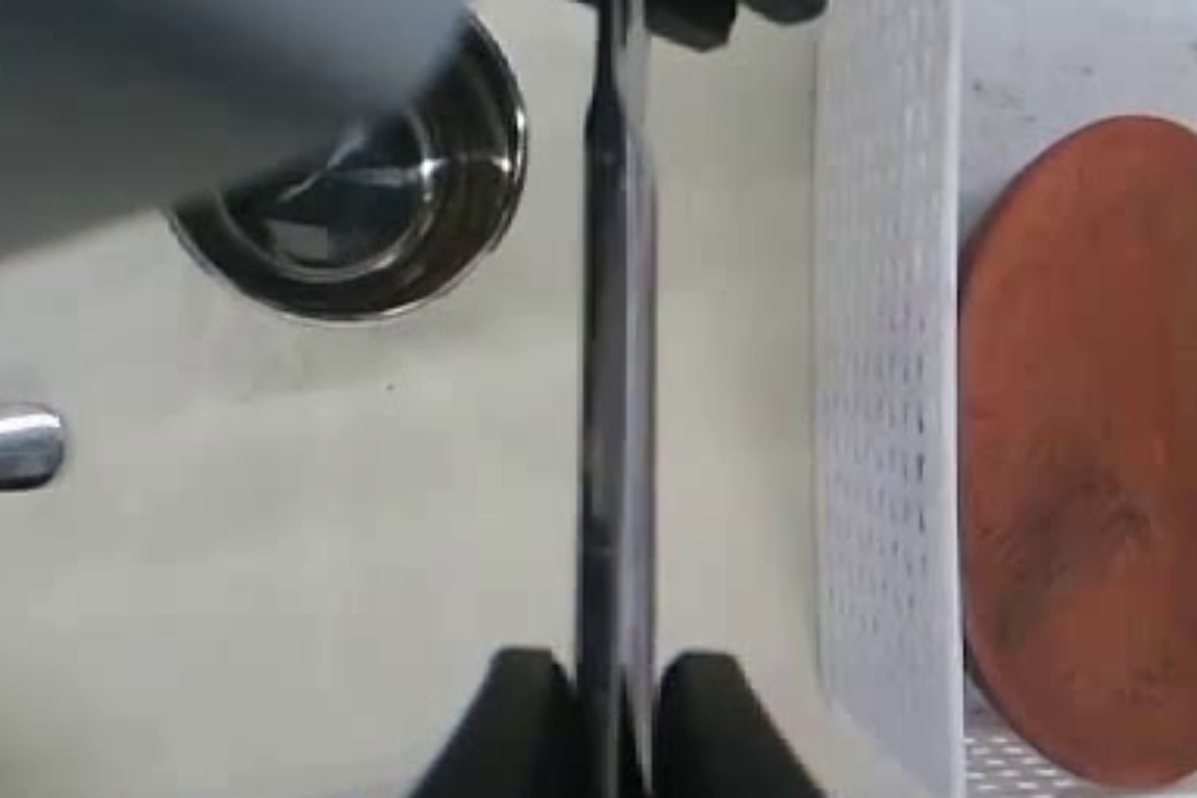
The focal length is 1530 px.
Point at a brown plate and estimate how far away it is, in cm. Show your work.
Position in the image: (1142, 363)
Endpoints: (1145, 120), (1145, 783)
Span in pixels = 783 - 120 = 663 px
Actual span ~ 14.7 cm
Distance = focal length * actual span / span in pixels = 1530 * 14.7 / 663 = 33.9 cm
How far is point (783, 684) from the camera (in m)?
0.372
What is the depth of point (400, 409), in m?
0.351
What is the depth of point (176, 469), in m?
0.341
